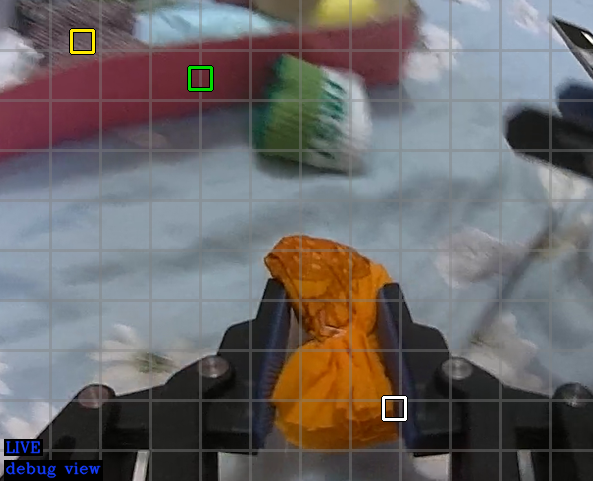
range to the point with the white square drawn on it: 8.5 cm
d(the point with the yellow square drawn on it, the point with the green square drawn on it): 7.0 cm
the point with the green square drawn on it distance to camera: 17.6 cm
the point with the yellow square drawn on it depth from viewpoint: 16.3 cm
